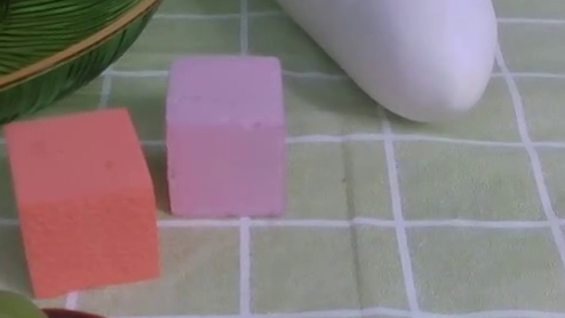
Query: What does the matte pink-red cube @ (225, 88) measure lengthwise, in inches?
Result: 2 in
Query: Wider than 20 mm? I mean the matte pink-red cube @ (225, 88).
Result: yep
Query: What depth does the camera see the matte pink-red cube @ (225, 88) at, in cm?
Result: 30 cm
